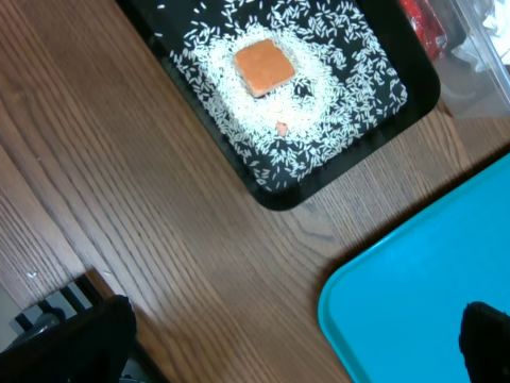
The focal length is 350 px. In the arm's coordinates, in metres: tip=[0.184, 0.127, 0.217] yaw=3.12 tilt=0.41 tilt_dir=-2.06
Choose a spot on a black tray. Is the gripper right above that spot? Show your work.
Black tray: pixel (154, 20)
Going straight down, the gripper lands at: (251, 206)
Error right in the picture ≈ -0.078 m
Error up in the picture ≈ 0.156 m
Picture right, in the arm's axes = (cos(yaw), sin(yaw)) = (cos(3.12), sin(3.12)) = (-1.000, 0.022)
Picture up, in the arm's axes = (-sin(yaw), cos(yaw)) = (-0.022, -1.000)
Move = error right × picture right + error up × picture up = -0.078 × (-1.000, 0.022) + 0.156 × (-0.022, -1.000) = (0.075, -0.158) m
New position = tip + move = (0.184, 0.127) + (0.075, -0.158) = (0.259, -0.031) m
Distance to move = √(0.075² + (-0.158)²) = 0.175 m
Lined up (within 0.02 m)? 0.175 ≥ 0.02, so no
